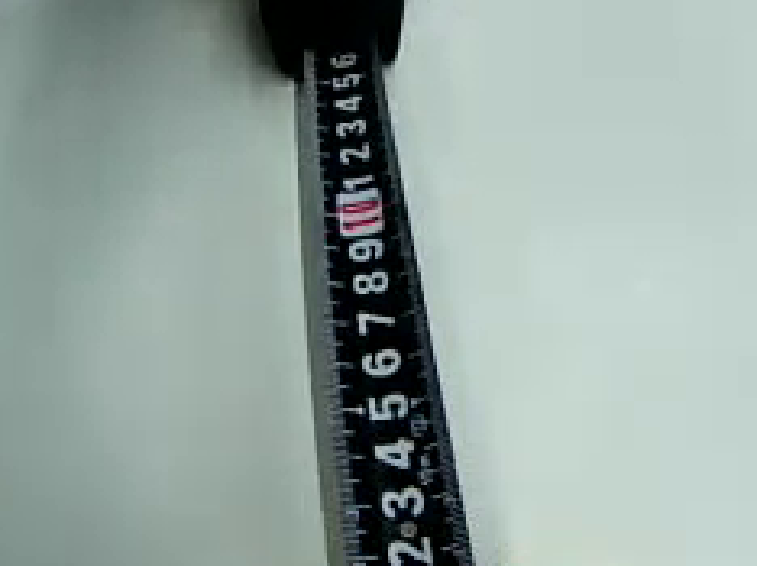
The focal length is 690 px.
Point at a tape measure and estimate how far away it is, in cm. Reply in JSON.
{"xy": [393, 486], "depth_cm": 12.7}
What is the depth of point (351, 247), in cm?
15.9
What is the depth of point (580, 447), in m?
0.141
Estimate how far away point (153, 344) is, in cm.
16.0
